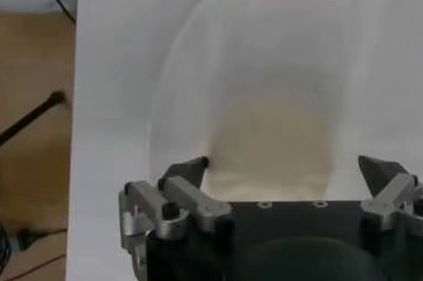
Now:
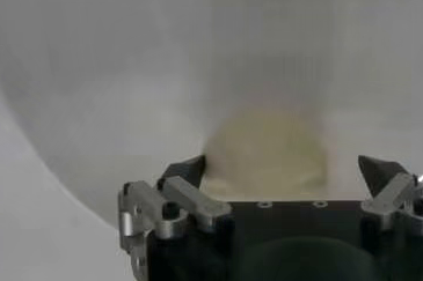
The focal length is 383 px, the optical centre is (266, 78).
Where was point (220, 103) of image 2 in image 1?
hidden
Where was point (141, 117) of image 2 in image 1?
hidden
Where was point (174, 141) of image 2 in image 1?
hidden
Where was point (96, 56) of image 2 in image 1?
[229, 173]
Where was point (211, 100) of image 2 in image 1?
hidden
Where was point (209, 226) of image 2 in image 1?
on the gripper
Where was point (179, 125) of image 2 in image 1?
hidden
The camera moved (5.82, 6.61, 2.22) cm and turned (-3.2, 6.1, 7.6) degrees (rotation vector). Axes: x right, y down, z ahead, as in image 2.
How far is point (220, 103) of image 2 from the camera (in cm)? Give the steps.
Same point in image 1: hidden, so can't triangulate
Depth by eye ≈ 24.6 cm
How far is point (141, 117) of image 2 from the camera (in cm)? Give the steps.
Same point in image 1: hidden, so can't triangulate
Depth by eye ≈ 23.7 cm
